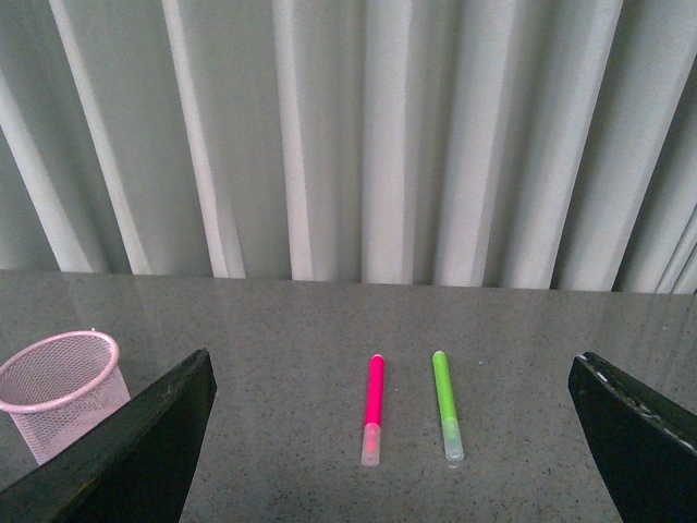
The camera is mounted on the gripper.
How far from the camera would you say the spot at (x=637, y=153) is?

approx. 51.7 centimeters

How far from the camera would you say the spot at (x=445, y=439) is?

approx. 39.7 centimeters

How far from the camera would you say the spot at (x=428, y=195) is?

approx. 61.1 centimeters

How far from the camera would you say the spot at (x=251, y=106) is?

approx. 56.3 centimeters

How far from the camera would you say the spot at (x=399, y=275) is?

approx. 64.8 centimeters

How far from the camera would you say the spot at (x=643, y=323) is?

approx. 56.9 centimeters

